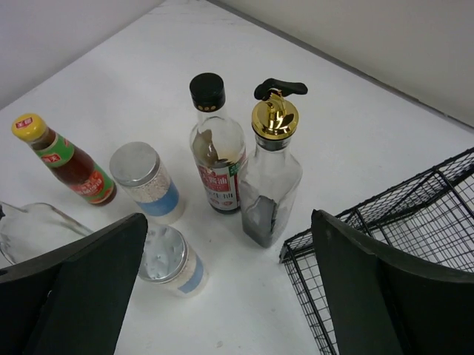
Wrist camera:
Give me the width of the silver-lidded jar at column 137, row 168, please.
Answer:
Roughly 5.4 centimeters.
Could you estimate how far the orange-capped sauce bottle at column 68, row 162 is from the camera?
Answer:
37.6 centimeters from the camera.
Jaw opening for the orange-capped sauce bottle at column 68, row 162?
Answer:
Somewhere near 4.5 centimeters.
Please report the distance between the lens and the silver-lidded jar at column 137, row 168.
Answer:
34.1 centimeters.
